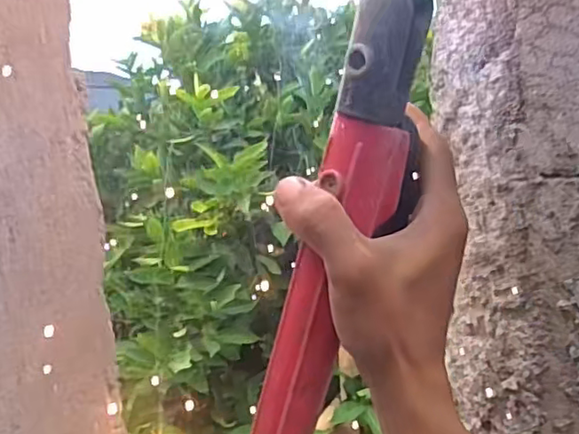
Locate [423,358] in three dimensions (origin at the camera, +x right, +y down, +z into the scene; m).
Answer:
(0.065, 0.068, 0.283)

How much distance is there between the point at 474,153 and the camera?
429mm

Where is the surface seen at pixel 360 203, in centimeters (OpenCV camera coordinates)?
(3.5, -0.6, 28.4)

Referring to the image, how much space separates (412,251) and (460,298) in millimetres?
199

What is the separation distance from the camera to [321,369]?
312mm

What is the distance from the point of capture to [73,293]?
427 mm

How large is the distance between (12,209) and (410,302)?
0.241m

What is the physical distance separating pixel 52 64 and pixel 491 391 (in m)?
0.377

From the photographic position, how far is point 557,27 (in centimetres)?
37.3

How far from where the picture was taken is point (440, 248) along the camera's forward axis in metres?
0.294

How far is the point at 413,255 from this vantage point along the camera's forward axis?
0.935ft

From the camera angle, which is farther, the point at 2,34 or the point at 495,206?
the point at 495,206

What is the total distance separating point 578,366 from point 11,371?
0.363 metres

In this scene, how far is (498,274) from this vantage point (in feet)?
1.385

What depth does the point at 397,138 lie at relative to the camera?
0.284 m

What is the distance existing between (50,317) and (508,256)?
30.5cm

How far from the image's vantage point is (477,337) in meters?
0.448

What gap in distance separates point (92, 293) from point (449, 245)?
0.856 ft

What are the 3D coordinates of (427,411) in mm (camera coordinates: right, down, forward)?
(67, 93, 281)
